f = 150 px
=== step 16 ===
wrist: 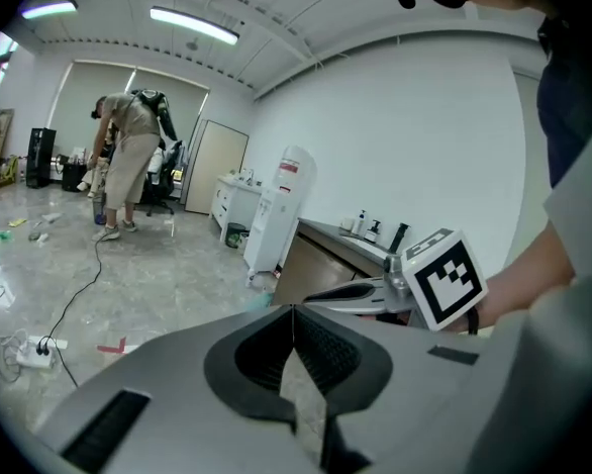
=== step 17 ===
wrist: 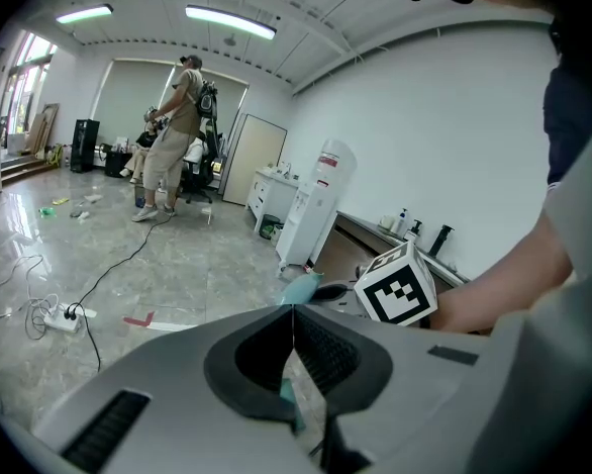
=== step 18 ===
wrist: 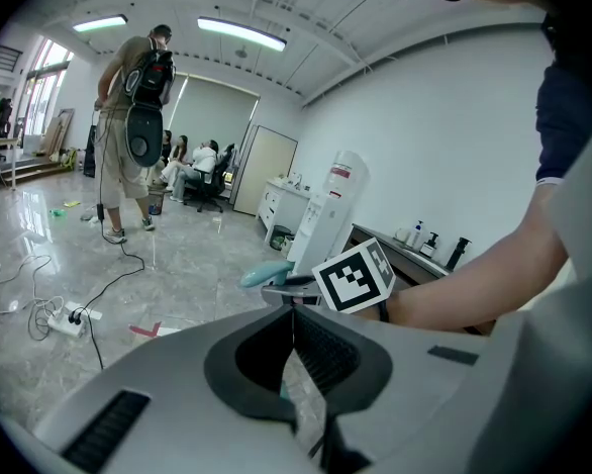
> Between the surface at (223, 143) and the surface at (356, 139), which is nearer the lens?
the surface at (356, 139)
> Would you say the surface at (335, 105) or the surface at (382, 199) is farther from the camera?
the surface at (335, 105)
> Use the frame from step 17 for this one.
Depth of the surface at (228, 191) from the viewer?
about 2.81 metres
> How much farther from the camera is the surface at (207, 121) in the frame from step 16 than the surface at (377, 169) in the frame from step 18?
1.04 metres
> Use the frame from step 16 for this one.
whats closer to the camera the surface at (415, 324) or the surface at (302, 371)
the surface at (415, 324)
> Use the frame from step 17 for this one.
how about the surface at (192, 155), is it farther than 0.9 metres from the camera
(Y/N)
Y
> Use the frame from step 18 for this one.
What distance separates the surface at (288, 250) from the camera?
about 1.83 metres
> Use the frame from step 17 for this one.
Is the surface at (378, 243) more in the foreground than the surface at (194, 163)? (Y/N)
Y
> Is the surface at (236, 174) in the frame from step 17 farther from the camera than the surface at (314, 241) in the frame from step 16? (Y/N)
Y
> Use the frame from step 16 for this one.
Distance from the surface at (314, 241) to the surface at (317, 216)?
about 0.66 metres
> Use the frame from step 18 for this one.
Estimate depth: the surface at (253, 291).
about 1.14 metres
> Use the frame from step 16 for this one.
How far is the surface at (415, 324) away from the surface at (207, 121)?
about 3.61 metres
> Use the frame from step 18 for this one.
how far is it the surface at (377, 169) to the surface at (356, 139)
about 0.56 metres
